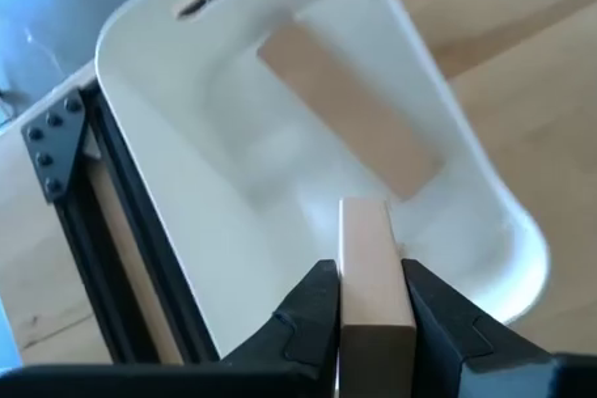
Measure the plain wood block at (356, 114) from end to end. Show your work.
Physical span ≈ 12.4 cm
Edge pixels: (274, 32), (425, 182)
Span in pixels = √((425 − 274)² + (182 − 32)²) = 213 px
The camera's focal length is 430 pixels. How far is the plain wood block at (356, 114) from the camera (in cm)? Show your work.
Depth = focal length × physical span / span in pixels = 430 × 12.4 / 213 = 25.0 cm
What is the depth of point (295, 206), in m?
0.257
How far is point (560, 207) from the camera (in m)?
0.213
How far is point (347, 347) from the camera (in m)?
0.080
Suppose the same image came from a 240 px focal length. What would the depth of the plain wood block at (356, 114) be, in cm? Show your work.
Depth = focal length × physical span / span in pixels = 240 × 12.4 / 213 = 14.0 cm
